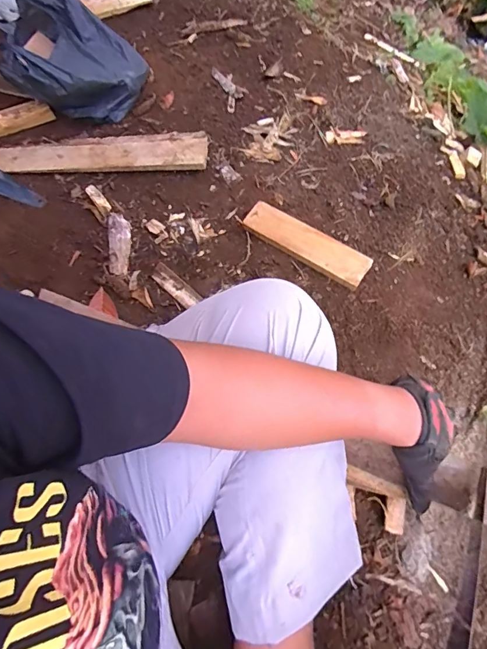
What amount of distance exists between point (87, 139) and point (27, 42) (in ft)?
0.906

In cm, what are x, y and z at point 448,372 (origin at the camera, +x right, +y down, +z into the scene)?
(32.9, 7.1, 68.6)

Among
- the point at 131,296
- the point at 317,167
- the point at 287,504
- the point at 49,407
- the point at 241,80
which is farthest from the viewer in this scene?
the point at 241,80

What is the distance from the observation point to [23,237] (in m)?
0.862

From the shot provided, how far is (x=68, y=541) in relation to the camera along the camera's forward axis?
0.314m

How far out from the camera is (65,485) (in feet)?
1.025

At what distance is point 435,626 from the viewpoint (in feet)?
1.947

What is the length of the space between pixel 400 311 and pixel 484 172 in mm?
468

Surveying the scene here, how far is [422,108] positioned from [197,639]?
1255mm

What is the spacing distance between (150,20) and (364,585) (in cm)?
132.3

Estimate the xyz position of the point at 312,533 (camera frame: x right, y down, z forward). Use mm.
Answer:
(80, 232, 520)

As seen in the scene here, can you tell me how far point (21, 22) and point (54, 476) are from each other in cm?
105.2

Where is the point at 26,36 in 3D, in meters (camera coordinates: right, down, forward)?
(-0.496, -0.661, 0.931)

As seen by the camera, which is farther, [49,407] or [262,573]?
[262,573]

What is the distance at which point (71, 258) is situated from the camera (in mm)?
824

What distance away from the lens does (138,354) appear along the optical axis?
0.336m

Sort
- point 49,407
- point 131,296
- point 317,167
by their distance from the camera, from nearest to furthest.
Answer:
point 49,407 < point 131,296 < point 317,167

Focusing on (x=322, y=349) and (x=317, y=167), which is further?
(x=317, y=167)

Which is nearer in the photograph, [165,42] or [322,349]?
[322,349]

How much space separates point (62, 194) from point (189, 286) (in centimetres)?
36.7

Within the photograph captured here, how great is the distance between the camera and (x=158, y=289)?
30.89 inches

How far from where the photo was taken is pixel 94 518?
34.7 cm

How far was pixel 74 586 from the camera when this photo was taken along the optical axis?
11.96 inches
